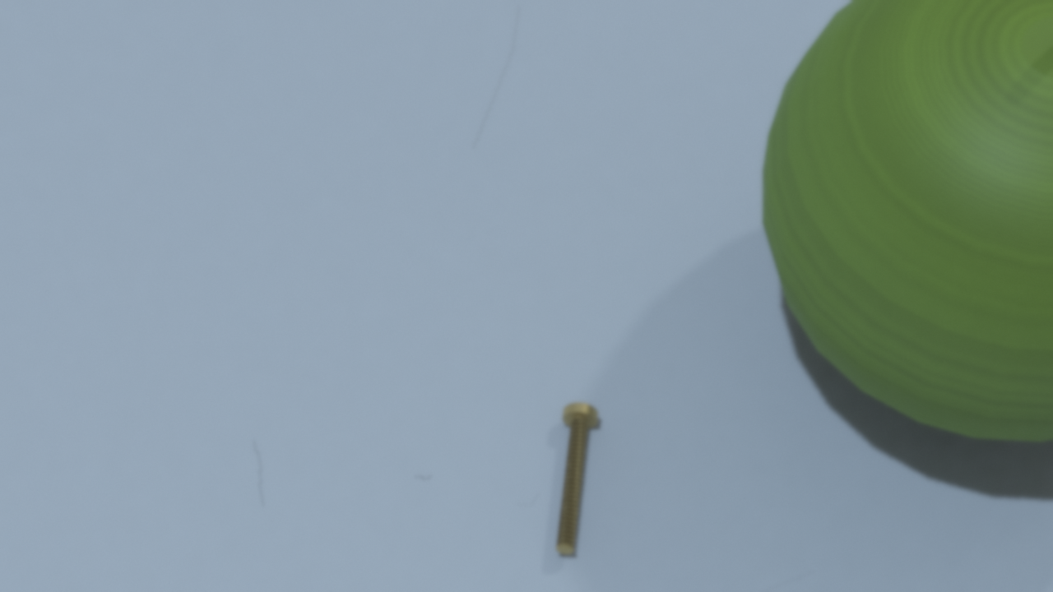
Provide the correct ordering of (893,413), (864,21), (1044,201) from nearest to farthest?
(1044,201), (864,21), (893,413)

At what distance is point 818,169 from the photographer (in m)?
0.317

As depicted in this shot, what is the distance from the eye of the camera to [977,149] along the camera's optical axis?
0.302 m

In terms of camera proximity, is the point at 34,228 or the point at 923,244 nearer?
the point at 923,244

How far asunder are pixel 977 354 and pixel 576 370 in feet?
0.248

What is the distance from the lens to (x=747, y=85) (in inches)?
15.40

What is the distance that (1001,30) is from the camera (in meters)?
0.309

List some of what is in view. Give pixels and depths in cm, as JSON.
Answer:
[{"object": "bolt", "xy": [572, 475], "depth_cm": 34.6}]

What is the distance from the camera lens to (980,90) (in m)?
0.305

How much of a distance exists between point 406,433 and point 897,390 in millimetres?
81

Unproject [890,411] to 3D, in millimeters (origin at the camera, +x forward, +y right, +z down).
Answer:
(357, 59, 19)

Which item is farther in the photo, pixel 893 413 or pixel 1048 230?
pixel 893 413

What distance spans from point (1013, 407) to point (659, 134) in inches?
3.72

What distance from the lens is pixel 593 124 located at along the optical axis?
0.387 m

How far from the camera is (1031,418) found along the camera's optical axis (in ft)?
1.047

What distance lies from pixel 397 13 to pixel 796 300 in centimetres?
10.7

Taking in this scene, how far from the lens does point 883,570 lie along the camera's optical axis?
342 millimetres

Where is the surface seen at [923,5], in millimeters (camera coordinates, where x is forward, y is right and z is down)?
(316, 57, -42)
